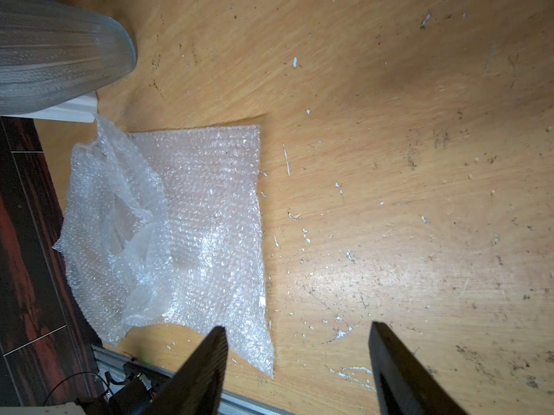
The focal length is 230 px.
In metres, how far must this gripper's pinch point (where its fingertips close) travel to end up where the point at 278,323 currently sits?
0.218

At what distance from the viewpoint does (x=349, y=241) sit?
0.224 m

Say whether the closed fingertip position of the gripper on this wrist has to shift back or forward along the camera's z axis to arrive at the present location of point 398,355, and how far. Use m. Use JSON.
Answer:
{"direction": "back", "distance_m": 0.020}

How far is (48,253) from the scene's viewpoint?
2.243 ft

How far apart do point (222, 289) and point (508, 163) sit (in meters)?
0.336

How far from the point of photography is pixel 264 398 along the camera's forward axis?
1.111 ft

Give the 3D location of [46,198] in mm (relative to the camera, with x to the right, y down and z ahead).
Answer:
(-635, -24, 686)

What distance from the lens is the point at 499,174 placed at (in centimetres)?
15.4

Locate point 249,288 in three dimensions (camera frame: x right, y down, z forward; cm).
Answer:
(-3.5, 10.0, 30.9)

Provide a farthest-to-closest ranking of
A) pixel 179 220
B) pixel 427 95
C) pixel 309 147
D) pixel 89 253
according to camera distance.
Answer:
pixel 89 253, pixel 179 220, pixel 309 147, pixel 427 95

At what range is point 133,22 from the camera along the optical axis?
34.5 cm

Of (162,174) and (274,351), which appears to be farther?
(162,174)

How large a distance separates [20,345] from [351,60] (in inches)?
37.88

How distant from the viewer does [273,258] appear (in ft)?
0.918

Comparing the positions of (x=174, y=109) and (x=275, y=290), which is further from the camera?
(x=174, y=109)

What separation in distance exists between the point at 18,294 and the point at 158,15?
2.467ft

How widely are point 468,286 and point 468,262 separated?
0.063ft

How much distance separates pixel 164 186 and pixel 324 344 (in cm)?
30.6

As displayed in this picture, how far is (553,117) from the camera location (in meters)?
0.135

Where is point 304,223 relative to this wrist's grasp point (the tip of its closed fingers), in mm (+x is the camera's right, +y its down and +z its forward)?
(23, -34, 153)

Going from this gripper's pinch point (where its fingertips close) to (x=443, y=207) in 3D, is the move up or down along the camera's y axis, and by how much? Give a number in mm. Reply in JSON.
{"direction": "up", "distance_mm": 50}

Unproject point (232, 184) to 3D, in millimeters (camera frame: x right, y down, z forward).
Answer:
(-53, -27, 288)

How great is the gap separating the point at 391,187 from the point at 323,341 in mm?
179

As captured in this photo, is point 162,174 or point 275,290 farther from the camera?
point 162,174

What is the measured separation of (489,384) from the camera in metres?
0.180

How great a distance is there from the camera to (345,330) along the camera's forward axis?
0.245 m

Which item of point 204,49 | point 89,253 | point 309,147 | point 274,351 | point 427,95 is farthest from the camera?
point 89,253
